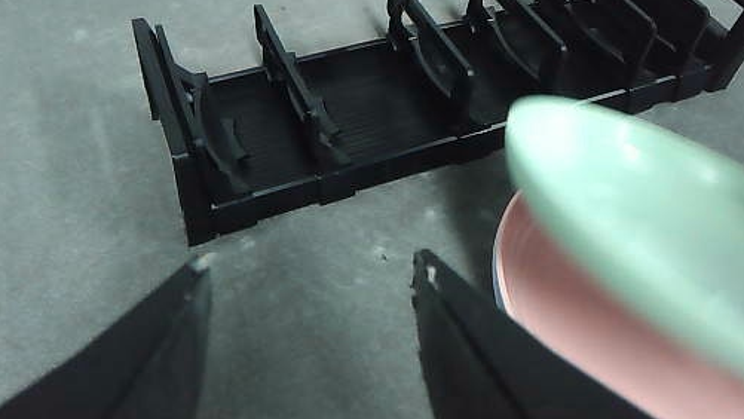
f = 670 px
Need the left-right offset of the pink plate located at (710,407) wrt the fingertips.
Right 0.193 metres
gripper cam: up or down to line up with the pink plate located at (710,407)?
Down
am i left of the green plate located at (664,219)
Yep
